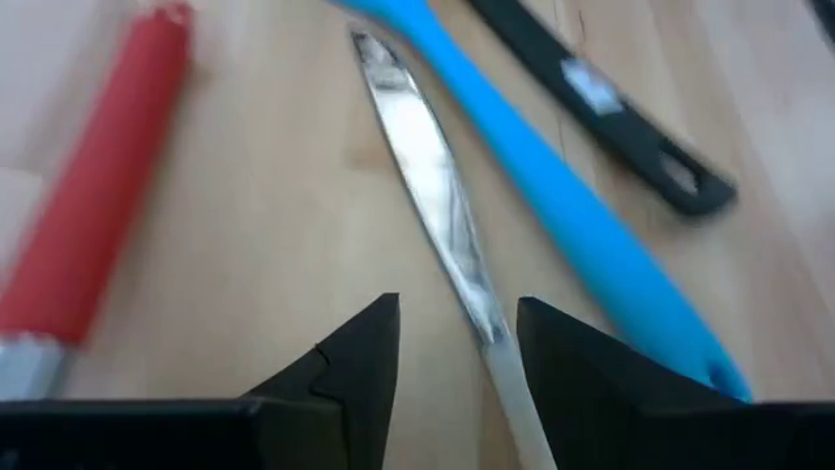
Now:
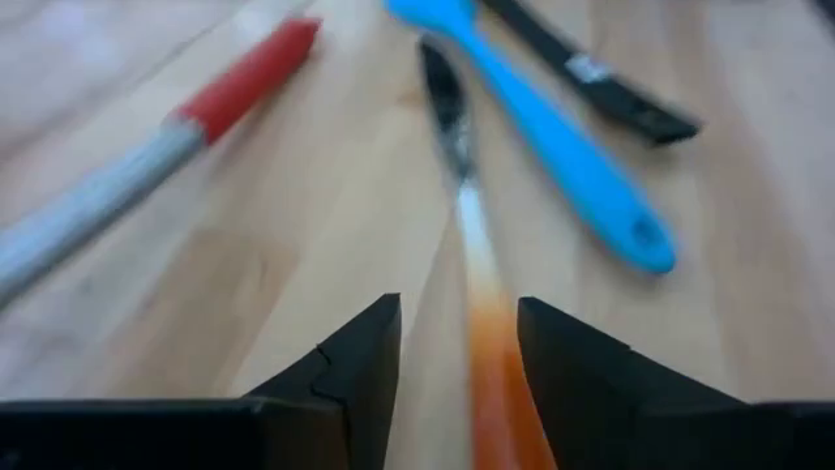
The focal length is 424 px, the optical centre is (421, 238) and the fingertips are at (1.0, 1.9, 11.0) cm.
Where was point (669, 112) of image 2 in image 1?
[706, 167]
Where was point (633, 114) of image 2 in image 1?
[662, 167]
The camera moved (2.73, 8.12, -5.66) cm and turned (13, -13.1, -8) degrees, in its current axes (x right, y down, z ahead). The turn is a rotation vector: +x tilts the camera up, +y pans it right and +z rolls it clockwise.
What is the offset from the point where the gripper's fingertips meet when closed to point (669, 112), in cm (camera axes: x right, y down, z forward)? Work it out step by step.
Match in image 1: (706, 167)
Lens distortion: small
Without the rotation = (706, 167) rotated by (-13, 13.1, 8) degrees = (877, 316)
Disparity in x = 877 − 669 = 208 px
Pixels from centre = 877 − 421 = 456 px
Depth = (focal length × move right − pixels from centre × move ahead) / disparity = (424 × 2.73 − 456 × (-5.66)) / 208 = (1157.52 − (-2580.96)) / 208 = 3738.48 / 208 = 18.0 cm
Right of the camera ≈ 10.7 cm
Down from the camera ≈ -5.4 cm
Offset = (right, down, depth) − fingertips = (10.7, -5.4, 18.0) − (1.0, 1.9, 11.0) = (9.7, -7.3, 7.0) cm
Between the fingers? no
